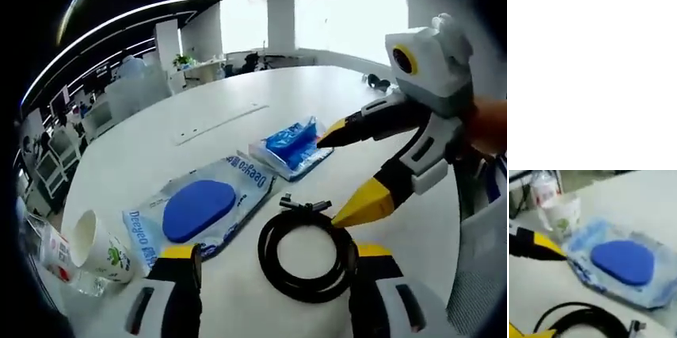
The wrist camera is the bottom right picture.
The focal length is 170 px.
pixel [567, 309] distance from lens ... 221 mm
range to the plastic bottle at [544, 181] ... 333 mm
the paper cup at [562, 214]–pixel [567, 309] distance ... 165 mm
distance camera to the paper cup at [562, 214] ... 304 mm
